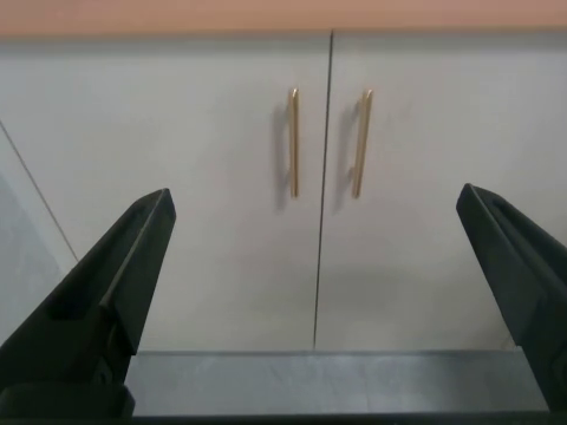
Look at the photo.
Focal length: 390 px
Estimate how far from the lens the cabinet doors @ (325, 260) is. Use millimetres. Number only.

616

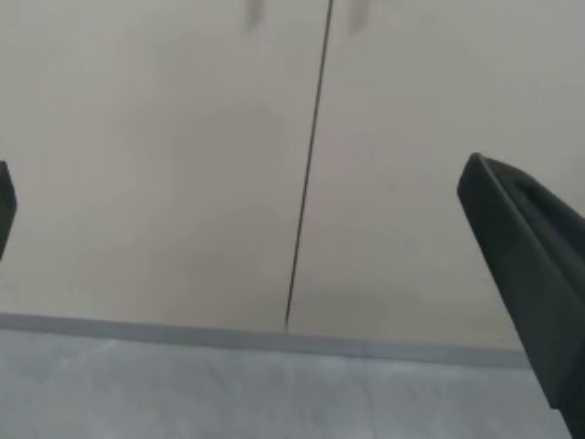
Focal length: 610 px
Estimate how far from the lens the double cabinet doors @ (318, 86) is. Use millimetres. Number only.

520

